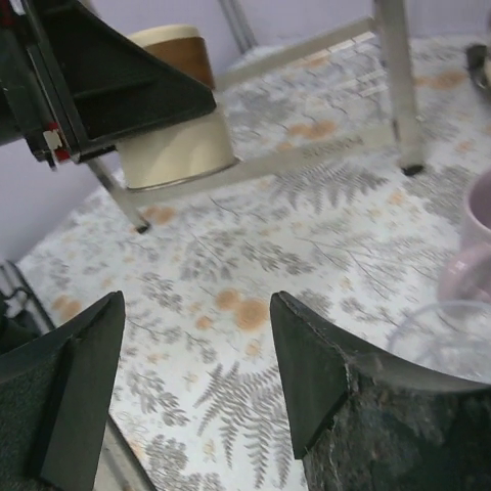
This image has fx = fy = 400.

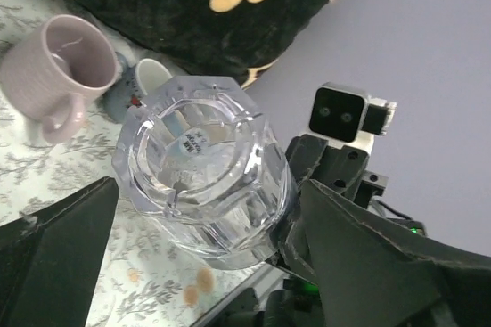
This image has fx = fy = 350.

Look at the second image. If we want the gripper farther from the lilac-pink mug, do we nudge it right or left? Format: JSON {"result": "right"}
